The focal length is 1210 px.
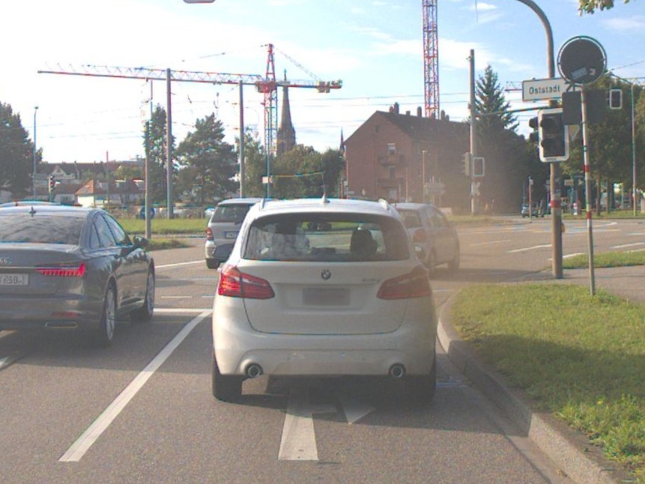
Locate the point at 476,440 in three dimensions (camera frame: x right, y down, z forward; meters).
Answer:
(1.01, 1.24, 7.99)

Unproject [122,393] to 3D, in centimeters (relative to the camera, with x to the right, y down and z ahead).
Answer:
(-163, 118, 994)

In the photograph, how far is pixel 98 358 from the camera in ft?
39.7

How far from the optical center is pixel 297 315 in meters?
8.90

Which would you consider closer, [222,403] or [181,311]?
[222,403]

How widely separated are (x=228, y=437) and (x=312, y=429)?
1.93 feet

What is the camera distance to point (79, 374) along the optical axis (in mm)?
11125

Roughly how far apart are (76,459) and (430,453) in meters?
2.19

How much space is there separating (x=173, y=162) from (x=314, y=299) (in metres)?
62.2

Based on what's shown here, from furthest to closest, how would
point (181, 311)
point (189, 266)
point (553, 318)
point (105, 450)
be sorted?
point (189, 266) → point (181, 311) → point (553, 318) → point (105, 450)

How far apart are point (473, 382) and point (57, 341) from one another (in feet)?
14.0

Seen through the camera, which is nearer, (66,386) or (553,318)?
(66,386)

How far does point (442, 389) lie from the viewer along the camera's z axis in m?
9.53

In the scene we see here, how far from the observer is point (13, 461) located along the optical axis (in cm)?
729

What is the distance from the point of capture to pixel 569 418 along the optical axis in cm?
780

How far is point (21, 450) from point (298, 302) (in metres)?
2.31

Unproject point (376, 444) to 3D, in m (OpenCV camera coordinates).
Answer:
(0.35, 1.25, 7.92)

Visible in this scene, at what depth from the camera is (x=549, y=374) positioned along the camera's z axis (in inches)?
380

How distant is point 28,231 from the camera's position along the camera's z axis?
11895mm

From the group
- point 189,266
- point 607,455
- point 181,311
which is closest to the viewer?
point 607,455

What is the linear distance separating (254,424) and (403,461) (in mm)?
1618

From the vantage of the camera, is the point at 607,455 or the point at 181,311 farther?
the point at 181,311

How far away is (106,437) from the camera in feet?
26.7
